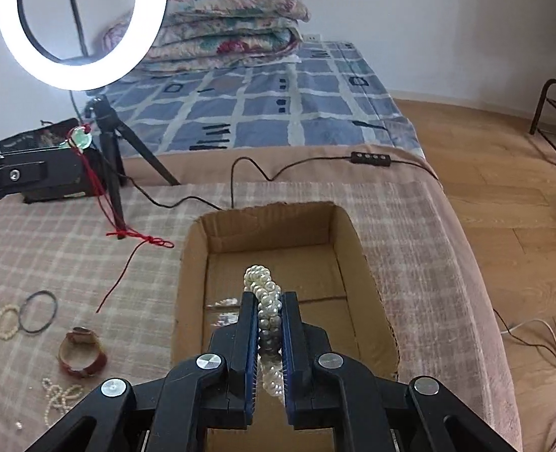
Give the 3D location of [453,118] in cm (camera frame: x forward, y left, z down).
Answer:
(133.9, -90.4, -54.3)

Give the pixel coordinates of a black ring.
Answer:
(37,312)

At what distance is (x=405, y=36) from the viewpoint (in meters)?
1.245

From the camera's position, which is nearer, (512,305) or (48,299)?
(48,299)

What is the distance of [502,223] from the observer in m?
0.826

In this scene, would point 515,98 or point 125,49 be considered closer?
point 125,49

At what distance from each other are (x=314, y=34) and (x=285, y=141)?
3.462 feet

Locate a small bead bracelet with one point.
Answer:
(6,322)

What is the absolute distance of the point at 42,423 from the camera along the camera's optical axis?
0.211m

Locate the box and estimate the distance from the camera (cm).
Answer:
(269, 214), 35.0 cm

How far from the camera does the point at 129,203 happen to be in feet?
1.510

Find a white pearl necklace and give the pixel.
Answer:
(265, 289)

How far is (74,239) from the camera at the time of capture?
0.410 metres

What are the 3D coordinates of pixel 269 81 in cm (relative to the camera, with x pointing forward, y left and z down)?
(86.0, 2.3, -43.1)

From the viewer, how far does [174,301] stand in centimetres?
33.2

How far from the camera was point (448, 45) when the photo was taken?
48.40 inches

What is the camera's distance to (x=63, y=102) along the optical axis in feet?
2.549

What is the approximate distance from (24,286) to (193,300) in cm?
29.6

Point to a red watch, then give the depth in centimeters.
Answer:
[82,351], 28.1 centimeters

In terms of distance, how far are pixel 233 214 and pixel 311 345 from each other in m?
0.265

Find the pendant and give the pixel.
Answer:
(81, 139)

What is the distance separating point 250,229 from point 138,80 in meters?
0.975

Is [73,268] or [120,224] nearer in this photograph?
[73,268]
